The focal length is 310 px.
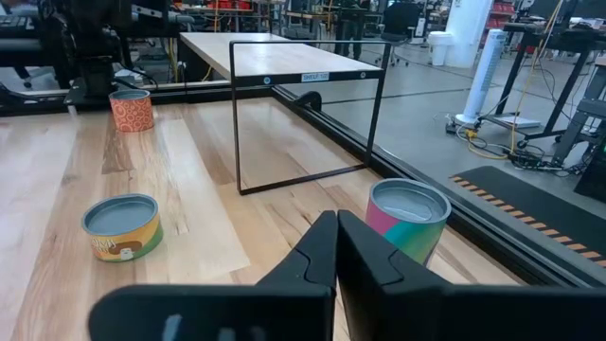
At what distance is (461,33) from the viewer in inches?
156.34

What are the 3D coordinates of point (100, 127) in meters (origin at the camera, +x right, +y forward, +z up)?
(-0.372, 0.547, 0.080)

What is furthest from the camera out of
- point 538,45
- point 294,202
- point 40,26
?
point 538,45

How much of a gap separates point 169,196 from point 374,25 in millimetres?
4698

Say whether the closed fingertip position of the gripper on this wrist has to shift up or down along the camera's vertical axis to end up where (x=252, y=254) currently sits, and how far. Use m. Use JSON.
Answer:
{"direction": "down", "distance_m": 0.061}

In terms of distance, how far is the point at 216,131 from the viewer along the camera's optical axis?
22.06 inches

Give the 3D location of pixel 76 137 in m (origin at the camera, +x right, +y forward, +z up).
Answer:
(-0.383, 0.502, 0.057)

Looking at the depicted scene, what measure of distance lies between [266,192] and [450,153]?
2.358 metres

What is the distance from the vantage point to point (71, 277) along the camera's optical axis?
264 millimetres

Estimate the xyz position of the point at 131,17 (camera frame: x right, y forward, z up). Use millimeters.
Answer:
(-265, 455, 231)

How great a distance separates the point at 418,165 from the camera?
2.243m

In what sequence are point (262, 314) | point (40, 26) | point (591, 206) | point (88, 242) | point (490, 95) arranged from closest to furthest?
point (262, 314), point (88, 242), point (40, 26), point (591, 206), point (490, 95)

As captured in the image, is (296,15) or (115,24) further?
(296,15)

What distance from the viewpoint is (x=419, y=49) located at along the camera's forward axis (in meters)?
4.920

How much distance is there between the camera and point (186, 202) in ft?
1.205

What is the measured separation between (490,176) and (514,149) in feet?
2.020

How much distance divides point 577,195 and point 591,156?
11.26 inches

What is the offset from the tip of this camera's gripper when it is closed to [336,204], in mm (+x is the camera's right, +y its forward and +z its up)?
(24, 274, -21)

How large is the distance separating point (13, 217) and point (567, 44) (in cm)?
305.4

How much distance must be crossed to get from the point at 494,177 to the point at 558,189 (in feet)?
1.250

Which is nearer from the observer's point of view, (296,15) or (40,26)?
(40,26)

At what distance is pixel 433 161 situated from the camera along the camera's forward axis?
2.300 meters

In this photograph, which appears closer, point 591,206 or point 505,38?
point 591,206

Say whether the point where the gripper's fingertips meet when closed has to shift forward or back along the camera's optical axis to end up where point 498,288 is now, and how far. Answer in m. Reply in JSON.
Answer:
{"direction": "back", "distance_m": 0.073}

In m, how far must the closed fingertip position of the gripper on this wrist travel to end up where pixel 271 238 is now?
0.225

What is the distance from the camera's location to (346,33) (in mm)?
4104

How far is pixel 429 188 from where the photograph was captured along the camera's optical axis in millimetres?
266
